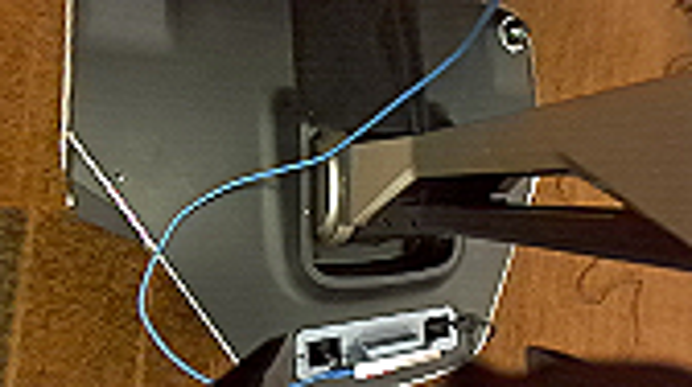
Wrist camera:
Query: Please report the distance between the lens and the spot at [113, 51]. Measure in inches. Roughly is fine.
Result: 15 in
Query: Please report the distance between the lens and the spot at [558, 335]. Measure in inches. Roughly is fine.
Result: 46 in
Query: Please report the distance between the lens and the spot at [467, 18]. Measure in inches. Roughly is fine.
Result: 23 in
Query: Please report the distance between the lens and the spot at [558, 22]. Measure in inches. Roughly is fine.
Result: 41 in
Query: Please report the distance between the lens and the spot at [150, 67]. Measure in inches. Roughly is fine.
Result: 15 in
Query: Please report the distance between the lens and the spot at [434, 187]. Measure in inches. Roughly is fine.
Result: 13 in
